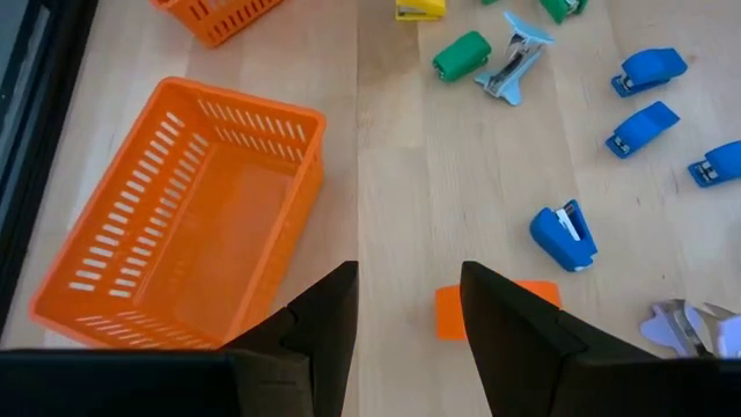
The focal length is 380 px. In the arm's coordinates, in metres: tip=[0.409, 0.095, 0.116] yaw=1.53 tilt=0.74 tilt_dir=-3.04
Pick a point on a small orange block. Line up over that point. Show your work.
Small orange block: pixel (452, 328)
Where the gripper would land: (417, 320)
Error right in the picture ~ 0.016 m
Error up in the picture ~ -0.008 m
Picture right, in the arm's axes = (cos(yaw), sin(yaw)) = (cos(1.53), sin(1.53)) = (0.041, 0.999)
Picture up, in the arm's axes = (-sin(yaw), cos(yaw)) = (-0.999, 0.041)
Move = error right * picture right + error up * picture up = 0.016 * (0.041, 0.999) + (-0.008) * (-0.999, 0.041) = (0.009, 0.016) m
Goal = tip + move = (0.409, 0.095) + (0.009, 0.016) = (0.418, 0.111) m
Distance to move = sqrt(0.009**2 + 0.016**2) = 0.018 m
Lined up to begin with (within 0.02 m)? 0.018 < 0.02, so yes
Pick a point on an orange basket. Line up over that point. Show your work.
Orange basket: pixel (166, 276)
Where the gripper would land: (417, 320)
Error right in the picture ~ -0.164 m
Error up in the picture ~ 0.029 m
Picture right, in the arm's axes = (cos(yaw), sin(yaw)) = (cos(1.53), sin(1.53)) = (0.041, 0.999)
Picture up, in the arm's axes = (-sin(yaw), cos(yaw)) = (-0.999, 0.041)
Move = error right * picture right + error up * picture up = -0.164 * (0.041, 0.999) + 0.029 * (-0.999, 0.041) = (-0.036, -0.163) m
Goal = tip + move = (0.409, 0.095) + (-0.036, -0.163) = (0.373, -0.068) m
Distance to move = sqrt((-0.036)**2 + (-0.163)**2) = 0.167 m
Lined up to begin with (within 0.02 m)? 0.167 >= 0.02, so no
